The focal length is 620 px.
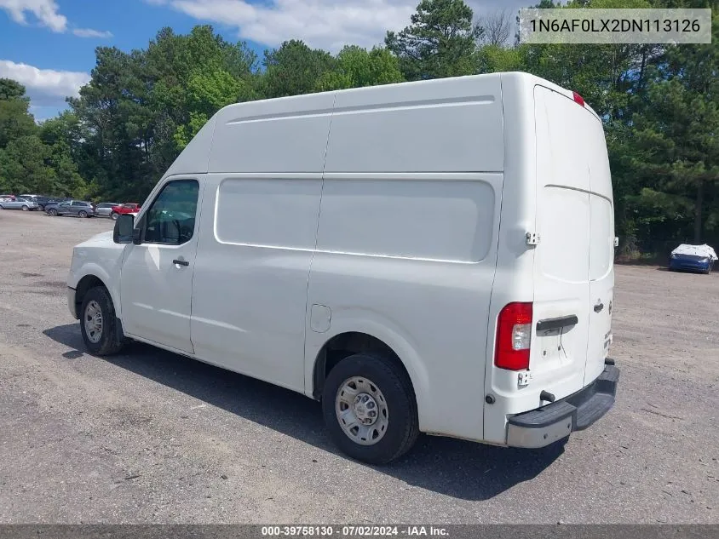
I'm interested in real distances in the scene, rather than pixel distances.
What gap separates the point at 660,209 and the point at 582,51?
497 inches

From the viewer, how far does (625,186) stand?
100 feet

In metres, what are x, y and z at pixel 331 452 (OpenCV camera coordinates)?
(-0.21, 1.39, 4.73)

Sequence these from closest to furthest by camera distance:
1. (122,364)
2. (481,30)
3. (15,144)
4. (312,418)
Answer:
(312,418) < (122,364) < (481,30) < (15,144)

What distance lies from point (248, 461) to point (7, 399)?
8.58ft

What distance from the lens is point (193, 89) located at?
60020 millimetres

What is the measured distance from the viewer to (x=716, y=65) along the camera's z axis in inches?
1106

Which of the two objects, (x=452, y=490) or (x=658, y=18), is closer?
(x=452, y=490)

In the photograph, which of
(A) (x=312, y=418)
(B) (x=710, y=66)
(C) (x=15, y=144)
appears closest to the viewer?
(A) (x=312, y=418)

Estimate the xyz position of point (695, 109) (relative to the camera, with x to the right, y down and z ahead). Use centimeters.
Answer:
(1423, -678, 2640)

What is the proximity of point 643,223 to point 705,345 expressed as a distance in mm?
24935

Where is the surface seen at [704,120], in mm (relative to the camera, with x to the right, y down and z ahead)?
(14720, -6353, 26572)

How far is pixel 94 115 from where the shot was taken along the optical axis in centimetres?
7779

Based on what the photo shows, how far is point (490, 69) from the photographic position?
47.2 metres

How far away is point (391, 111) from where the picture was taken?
4527mm

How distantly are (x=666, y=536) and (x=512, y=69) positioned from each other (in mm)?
43798

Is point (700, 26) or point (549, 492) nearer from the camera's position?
point (549, 492)

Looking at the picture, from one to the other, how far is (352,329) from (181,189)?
8.62ft

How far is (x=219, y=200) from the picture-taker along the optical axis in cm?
566

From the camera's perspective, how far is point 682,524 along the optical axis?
3.84 meters

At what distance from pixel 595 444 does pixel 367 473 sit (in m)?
1.99

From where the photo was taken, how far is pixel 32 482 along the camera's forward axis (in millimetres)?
4065

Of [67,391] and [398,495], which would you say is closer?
[398,495]
